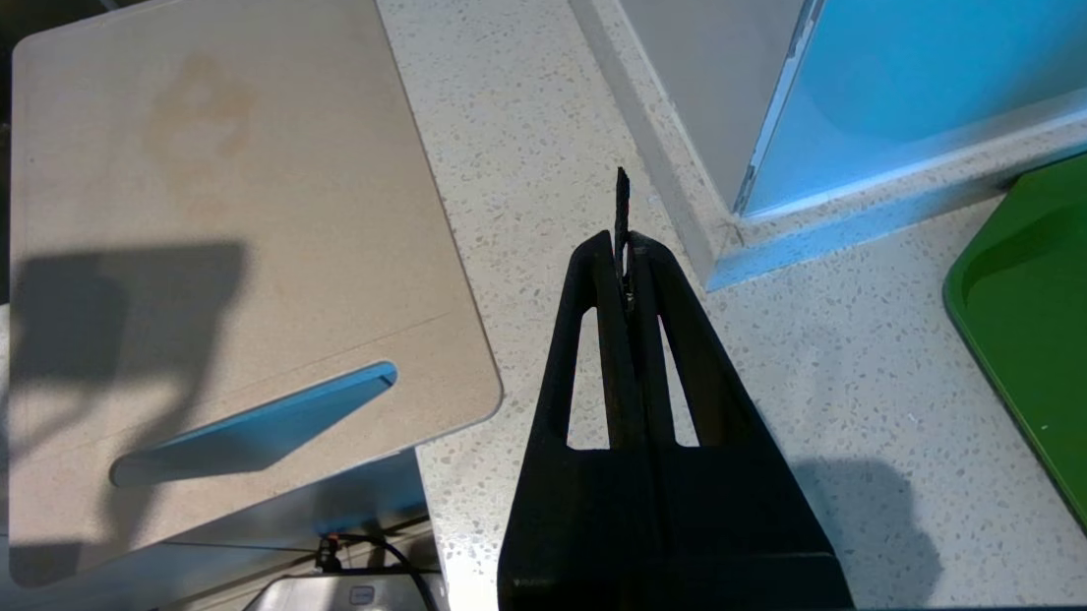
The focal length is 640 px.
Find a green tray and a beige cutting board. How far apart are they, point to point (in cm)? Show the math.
Green tray: pixel (1069, 274), depth: about 33.9 cm
Beige cutting board: pixel (234, 261), depth: about 36.2 cm
Difference across the image: about 46.4 cm
Depth difference = 36.2 - 33.9 = 2.3 cm
Straight-line distance = sqrt(difference across the image^2 + depth difference^2) = sqrt(46.4^2 + 2.3^2) = 46.5 cm
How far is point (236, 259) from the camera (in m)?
0.36
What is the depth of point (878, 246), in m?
0.35
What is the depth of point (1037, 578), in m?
0.28
